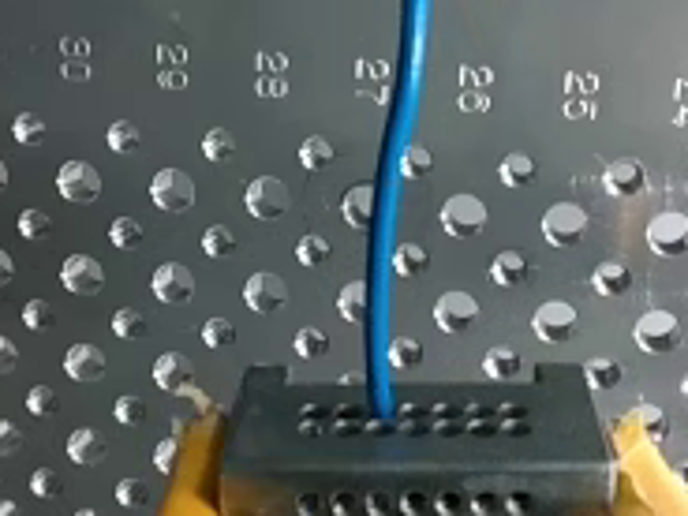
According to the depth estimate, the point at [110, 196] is 23.5 centimeters from the camera.
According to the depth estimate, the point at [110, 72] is 22.8 centimeters from the camera.
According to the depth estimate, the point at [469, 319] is 22.7 centimeters from the camera.
